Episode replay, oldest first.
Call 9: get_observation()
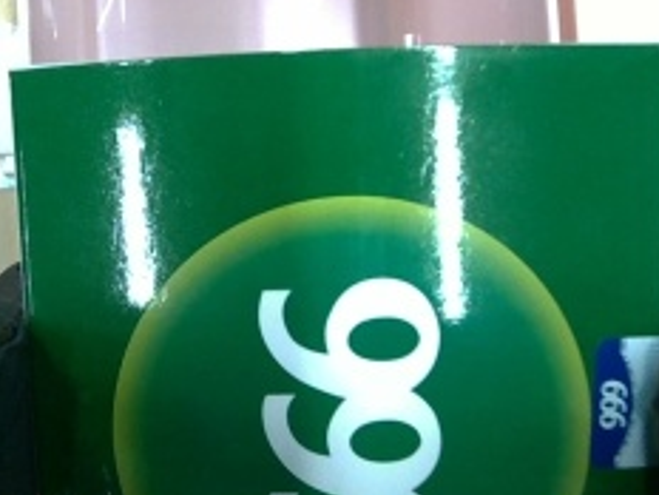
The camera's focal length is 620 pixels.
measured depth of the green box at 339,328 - 2.9 inches
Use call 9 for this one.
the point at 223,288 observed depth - 2.8 inches
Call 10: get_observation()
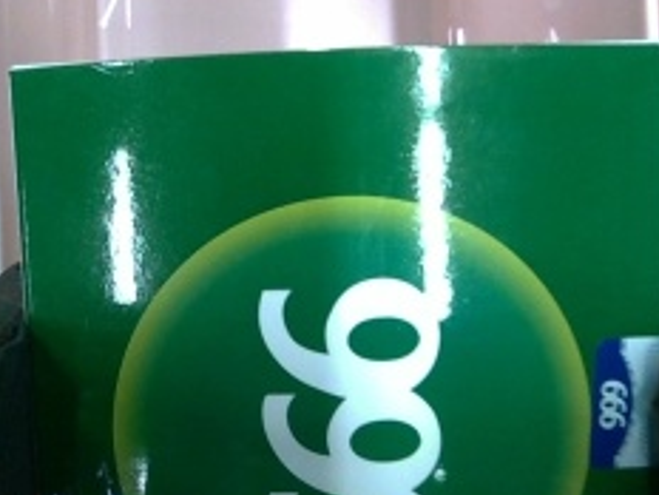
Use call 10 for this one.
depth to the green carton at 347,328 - 2.9 inches
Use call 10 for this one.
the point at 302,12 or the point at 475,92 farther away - the point at 302,12
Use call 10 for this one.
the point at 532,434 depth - 3.0 inches
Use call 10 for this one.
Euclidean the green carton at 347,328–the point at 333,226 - 0.5 inches
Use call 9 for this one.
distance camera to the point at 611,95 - 2.9 inches
